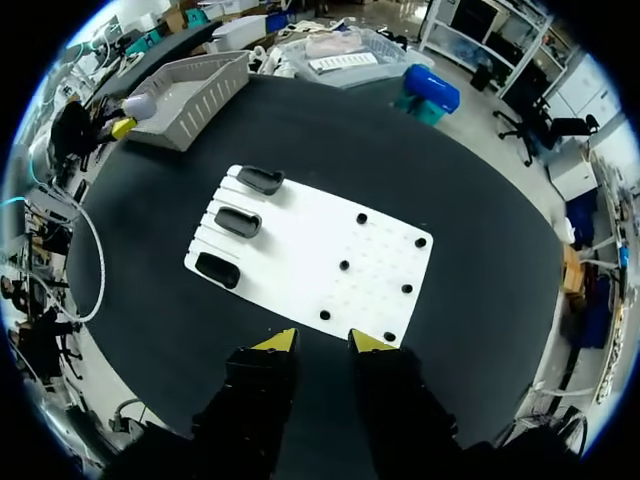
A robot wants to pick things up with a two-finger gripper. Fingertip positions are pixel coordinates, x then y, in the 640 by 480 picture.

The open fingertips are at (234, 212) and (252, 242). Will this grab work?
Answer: No

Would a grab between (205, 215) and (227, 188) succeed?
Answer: No

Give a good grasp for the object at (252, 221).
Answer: [[235, 245], [251, 209]]

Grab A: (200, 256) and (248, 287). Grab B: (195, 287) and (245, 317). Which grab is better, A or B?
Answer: A

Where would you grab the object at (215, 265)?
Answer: [[215, 288], [230, 251]]

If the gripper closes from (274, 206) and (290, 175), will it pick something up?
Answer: Yes

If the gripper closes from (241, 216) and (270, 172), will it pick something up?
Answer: No

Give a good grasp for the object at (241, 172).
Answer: [[254, 202], [271, 170]]

